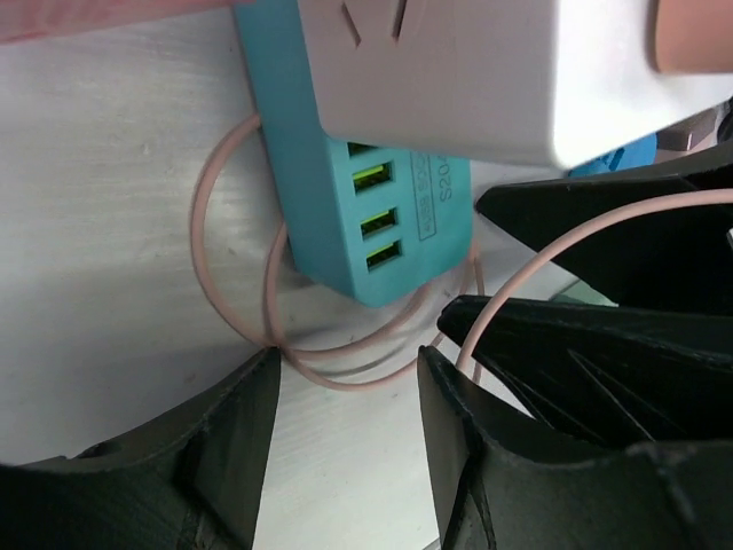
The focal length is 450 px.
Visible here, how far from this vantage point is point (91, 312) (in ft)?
0.366

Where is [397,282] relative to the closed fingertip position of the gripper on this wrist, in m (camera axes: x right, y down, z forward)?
(0.015, -0.023, -0.020)

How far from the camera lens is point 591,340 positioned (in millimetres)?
117

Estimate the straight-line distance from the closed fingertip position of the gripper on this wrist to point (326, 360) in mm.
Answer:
22

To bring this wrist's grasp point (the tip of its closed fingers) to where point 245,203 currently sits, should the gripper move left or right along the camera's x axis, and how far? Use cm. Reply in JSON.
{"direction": "left", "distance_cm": 2.9}

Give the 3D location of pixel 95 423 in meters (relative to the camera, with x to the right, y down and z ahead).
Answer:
(-0.076, 0.040, 0.121)

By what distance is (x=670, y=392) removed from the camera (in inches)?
4.47

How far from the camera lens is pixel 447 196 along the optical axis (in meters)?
0.130

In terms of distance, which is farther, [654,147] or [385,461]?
[654,147]

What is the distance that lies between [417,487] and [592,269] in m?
0.144

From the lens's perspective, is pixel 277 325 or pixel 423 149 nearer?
pixel 423 149

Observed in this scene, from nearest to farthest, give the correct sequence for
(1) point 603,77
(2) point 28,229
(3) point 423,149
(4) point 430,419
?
(1) point 603,77 → (3) point 423,149 → (2) point 28,229 → (4) point 430,419

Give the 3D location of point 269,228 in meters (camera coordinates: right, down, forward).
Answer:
(-0.032, -0.015, 0.135)

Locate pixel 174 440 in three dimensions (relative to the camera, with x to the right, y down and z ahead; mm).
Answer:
(-35, 28, 77)

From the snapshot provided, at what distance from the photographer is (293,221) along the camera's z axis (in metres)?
0.130

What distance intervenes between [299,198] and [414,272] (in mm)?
39

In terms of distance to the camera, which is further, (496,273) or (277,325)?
(496,273)

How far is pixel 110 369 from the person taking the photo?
4.68 inches

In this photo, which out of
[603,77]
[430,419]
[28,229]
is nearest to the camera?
[603,77]

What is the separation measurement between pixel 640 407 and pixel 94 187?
0.150 m

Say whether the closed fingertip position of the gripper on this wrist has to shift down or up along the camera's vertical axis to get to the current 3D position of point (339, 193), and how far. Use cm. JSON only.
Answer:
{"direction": "up", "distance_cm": 4.5}

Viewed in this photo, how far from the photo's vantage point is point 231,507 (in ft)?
0.304

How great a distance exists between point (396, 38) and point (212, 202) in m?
0.072

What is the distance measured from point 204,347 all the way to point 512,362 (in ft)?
0.305

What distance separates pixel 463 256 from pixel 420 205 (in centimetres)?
2.7

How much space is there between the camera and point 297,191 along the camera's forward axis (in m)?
0.121

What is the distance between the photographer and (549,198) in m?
0.178
